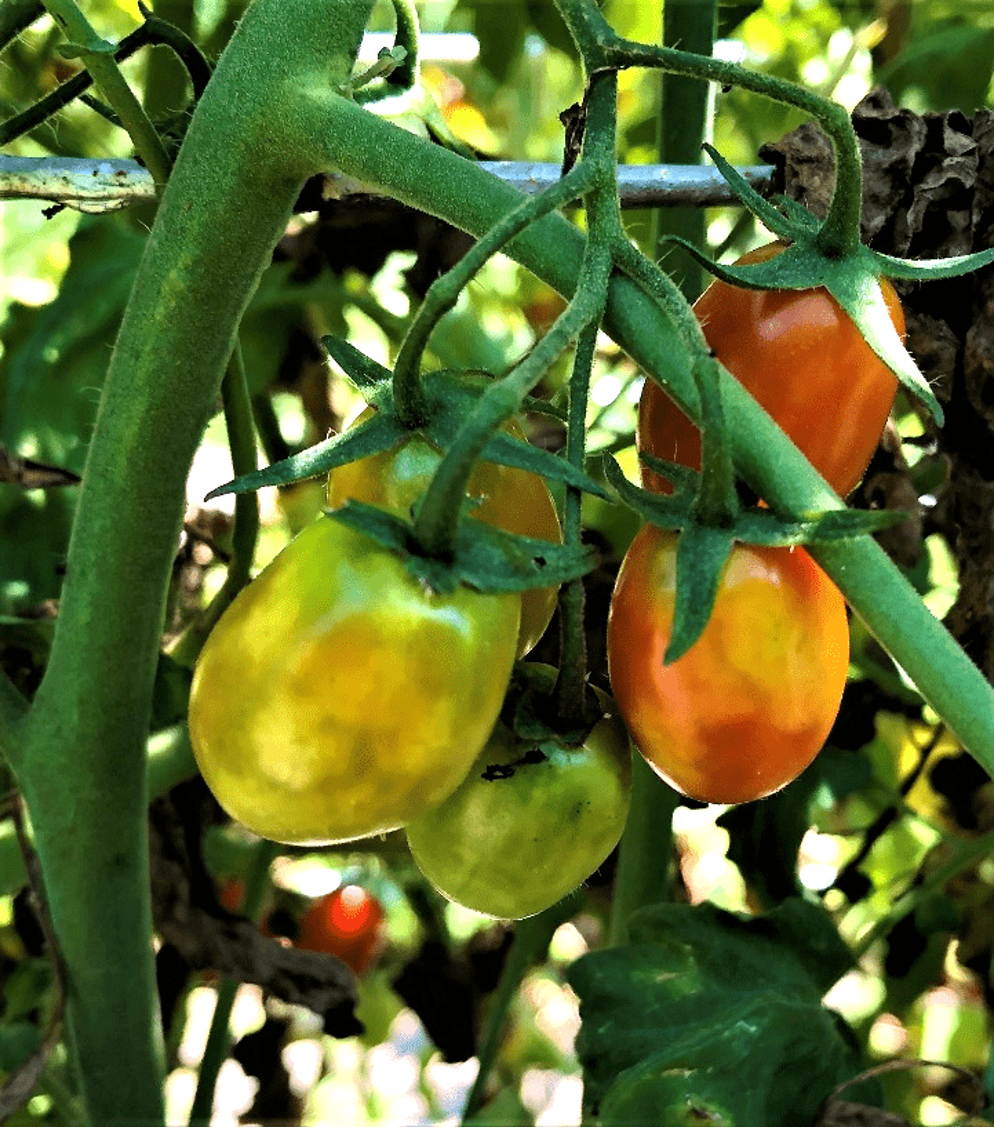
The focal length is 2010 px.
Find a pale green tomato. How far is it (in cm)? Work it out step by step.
Position in the image: (346, 690)
Edge pixels: (208, 784), (514, 593)
Apparent span = sqrt((514 - 208)**2 + (784 - 593)**2) = 361 px
True span ~ 4.5 cm
Distance = focal length * true span / apparent span = 2010 * 4.5 / 361 = 25.1 cm
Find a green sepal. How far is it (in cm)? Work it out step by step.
Position in the image: (393, 433)
Edge pixels: (208, 494), (603, 486)
Apparent span = sqrt((603 - 208)**2 + (494 - 486)**2) = 395 px
True span ~ 5.1 cm
Distance = focal length * true span / apparent span = 2010 * 5.1 / 395 = 26.0 cm
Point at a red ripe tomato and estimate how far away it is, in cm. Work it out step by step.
Position in the image: (729, 668)
Edge pixels: (674, 533), (757, 798)
Apparent span = sqrt((757 - 674)**2 + (798 - 533)**2) = 278 px
True span ~ 3.7 cm
Distance = focal length * true span / apparent span = 2010 * 3.7 / 278 = 26.8 cm
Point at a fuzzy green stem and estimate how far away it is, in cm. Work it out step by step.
Position in the image: (581, 386)
Edge pixels: (564, 723), (608, 72)
Apparent span = sqrt((608 - 564)**2 + (723 - 72)**2) = 652 px
True span ~ 8.2 cm
Distance = focal length * true span / apparent span = 2010 * 8.2 / 652 = 25.3 cm
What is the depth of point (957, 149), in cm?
35.5
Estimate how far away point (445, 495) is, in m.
0.24
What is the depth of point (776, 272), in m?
0.28
